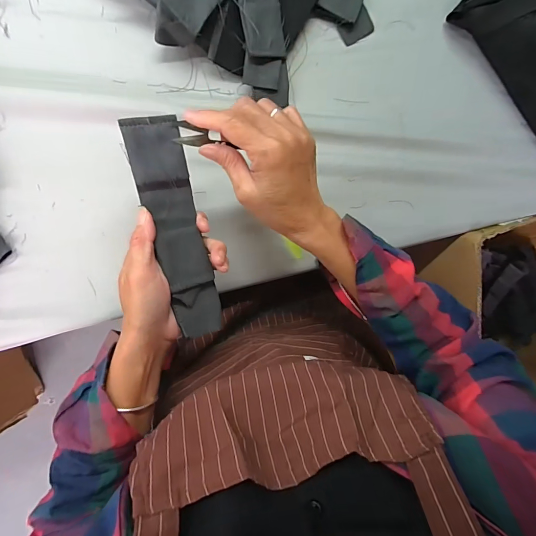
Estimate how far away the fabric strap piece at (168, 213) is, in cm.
30.1
